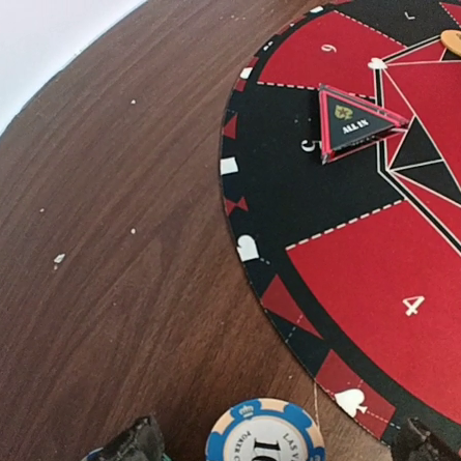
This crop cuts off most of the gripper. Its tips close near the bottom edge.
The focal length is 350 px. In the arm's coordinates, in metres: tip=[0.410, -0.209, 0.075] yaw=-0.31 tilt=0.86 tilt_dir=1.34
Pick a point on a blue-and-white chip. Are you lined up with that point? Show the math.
Blue-and-white chip: pixel (265, 445)
Where the gripper would land if lowered straight down: (281, 436)
Gap right in the image ~ -0.005 m
Gap up in the image ~ -0.004 m
Image right, in the arm's axes = (cos(yaw), sin(yaw)) = (cos(-0.31), sin(-0.31)) = (0.952, -0.305)
Image up, in the arm's axes = (-sin(yaw), cos(yaw)) = (0.305, 0.952)
Move = gap right * image right + gap up * image up = -0.005 * (0.952, -0.305) + (-0.004) * (0.305, 0.952) = (-0.006, -0.002) m
Target = tip + move = (0.410, -0.209) + (-0.006, -0.002) = (0.404, -0.211) m
Length of the move = sqrt((-0.006)**2 + (-0.002)**2) = 0.006 m
Lined up (within 0.02 m)? 0.006 < 0.02, so yes
